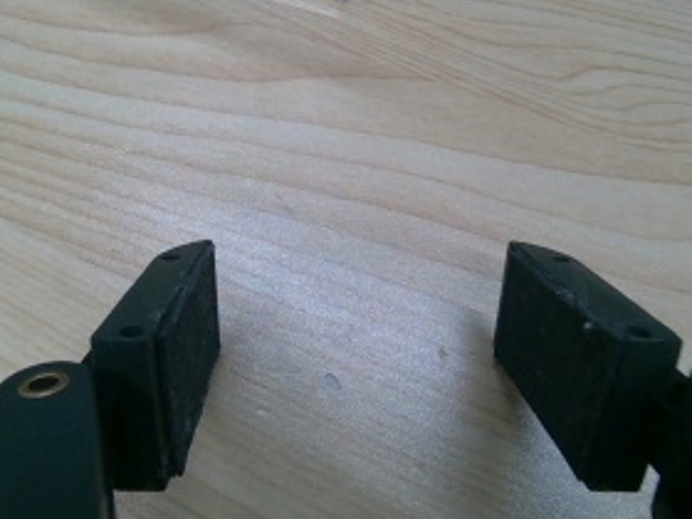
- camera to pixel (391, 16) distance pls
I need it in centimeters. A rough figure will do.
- 16 cm
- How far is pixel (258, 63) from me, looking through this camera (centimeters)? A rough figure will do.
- 15 cm
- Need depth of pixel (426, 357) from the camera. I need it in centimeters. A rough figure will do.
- 11 cm
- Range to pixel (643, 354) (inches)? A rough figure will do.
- 3 in
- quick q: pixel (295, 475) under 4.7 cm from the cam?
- no
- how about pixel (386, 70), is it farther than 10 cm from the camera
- yes
